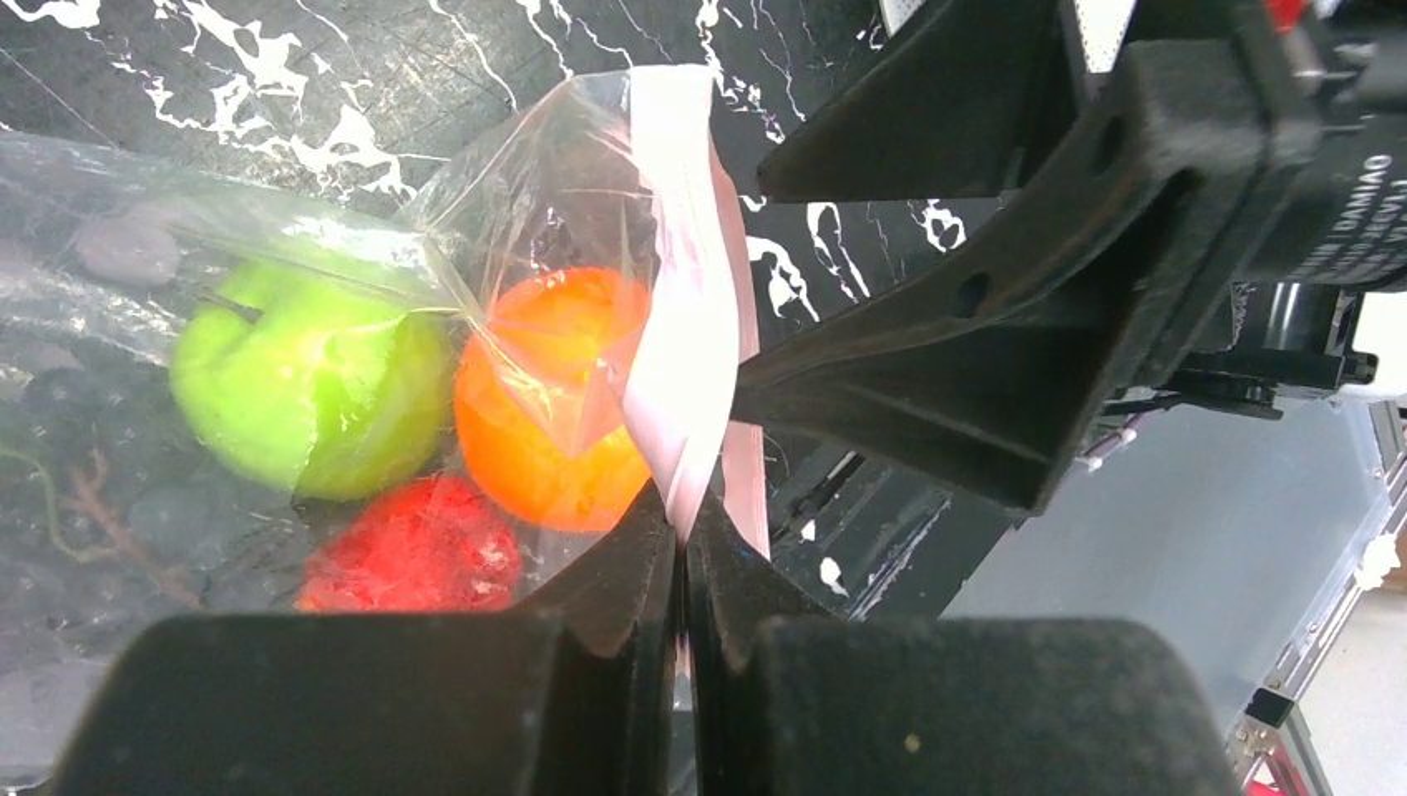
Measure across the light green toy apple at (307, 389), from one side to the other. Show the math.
Actual size ≈ 6.1 cm
Edge pixels: (272, 484), (348, 284)
Size in the image = √((348 − 272)² + (484 − 284)²) = 214 px
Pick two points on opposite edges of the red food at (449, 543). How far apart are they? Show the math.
Actual size ≈ 6.1 cm
Edge pixels: (326, 543), (516, 543)
Size in the image = 516 − 326 = 190 px
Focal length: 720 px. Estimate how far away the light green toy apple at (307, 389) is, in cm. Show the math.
Depth = focal length × actual size ÷ size in the image = 720 × 6.1 ÷ 214 = 20.5 cm
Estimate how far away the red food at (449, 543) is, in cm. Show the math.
Depth = focal length × actual size ÷ size in the image = 720 × 6.1 ÷ 190 = 23.1 cm
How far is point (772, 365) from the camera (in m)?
0.17
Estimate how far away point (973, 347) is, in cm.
14.2
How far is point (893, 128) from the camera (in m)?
0.20
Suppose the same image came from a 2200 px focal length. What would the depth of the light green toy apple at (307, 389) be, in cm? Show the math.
Depth = focal length × actual size ÷ size in the image = 2200 × 6.1 ÷ 214 = 62.7 cm
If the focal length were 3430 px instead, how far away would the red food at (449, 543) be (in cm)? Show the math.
Depth = focal length × actual size ÷ size in the image = 3430 × 6.1 ÷ 190 = 110.1 cm
